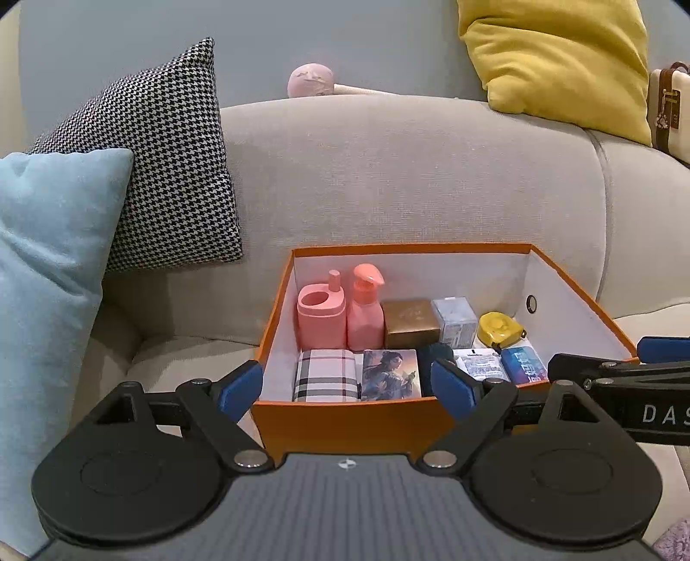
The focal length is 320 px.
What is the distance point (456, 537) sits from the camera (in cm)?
3.8

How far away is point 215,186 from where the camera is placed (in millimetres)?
351

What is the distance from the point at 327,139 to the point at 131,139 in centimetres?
25.2

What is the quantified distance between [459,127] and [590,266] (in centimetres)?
32.9

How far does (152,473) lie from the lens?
48 mm

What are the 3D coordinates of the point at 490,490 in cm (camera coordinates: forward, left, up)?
(4.6, -2.7, -3.8)

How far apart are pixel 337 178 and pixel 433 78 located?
11.54 inches

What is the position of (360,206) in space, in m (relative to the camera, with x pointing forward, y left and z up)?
(0.424, -0.022, 0.109)

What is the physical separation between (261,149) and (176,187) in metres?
0.126

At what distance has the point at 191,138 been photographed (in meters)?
0.306

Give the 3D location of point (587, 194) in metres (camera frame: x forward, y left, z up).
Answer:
(0.402, -0.407, 0.154)

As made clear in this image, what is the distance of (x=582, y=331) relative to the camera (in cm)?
26.2

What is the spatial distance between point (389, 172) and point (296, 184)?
12.7 centimetres

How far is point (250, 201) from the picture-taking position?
1.345 feet

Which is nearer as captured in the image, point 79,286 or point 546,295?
point 79,286

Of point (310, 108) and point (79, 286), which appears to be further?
point (310, 108)

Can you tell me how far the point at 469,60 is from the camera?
450 mm

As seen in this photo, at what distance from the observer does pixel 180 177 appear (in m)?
0.322

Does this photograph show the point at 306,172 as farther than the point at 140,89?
Yes

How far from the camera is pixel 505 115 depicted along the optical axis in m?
0.392

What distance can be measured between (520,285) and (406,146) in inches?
9.94
